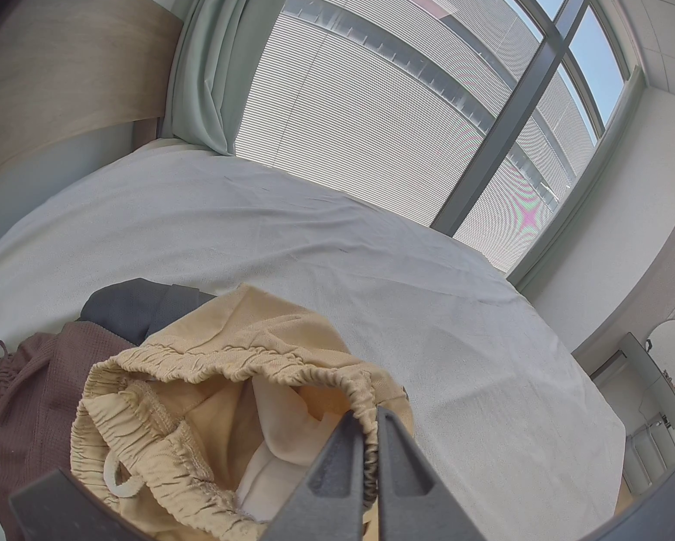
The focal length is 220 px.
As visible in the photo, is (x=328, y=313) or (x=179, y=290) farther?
(x=328, y=313)

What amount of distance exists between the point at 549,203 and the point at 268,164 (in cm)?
205.0

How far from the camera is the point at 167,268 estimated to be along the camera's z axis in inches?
10.44

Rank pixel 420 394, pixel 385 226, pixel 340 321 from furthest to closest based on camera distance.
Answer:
pixel 385 226 > pixel 340 321 > pixel 420 394

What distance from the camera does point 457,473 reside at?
0.589ft

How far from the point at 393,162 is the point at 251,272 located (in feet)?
3.54

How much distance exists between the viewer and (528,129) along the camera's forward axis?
992 mm

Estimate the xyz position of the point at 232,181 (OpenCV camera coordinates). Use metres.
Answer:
(-0.302, -0.256, 0.606)

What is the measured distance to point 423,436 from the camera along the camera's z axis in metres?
0.21

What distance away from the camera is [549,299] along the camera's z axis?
1434 mm

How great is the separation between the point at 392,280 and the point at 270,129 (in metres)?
0.87

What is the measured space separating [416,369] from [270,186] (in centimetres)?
66.9

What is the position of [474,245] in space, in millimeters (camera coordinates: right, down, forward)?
(1000, -201, 1471)

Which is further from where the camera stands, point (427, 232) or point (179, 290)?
point (427, 232)

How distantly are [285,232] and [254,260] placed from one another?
137 mm

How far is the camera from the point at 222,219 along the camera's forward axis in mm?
418

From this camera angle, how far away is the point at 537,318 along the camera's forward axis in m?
0.86

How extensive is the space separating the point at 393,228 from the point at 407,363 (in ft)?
2.16

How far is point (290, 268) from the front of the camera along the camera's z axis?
14.97 inches

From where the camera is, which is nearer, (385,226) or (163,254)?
(163,254)

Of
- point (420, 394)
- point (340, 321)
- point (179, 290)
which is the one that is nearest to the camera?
point (179, 290)

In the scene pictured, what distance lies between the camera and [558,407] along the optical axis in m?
0.33

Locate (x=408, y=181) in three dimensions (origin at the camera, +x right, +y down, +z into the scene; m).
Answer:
(0.400, -0.519, 1.222)
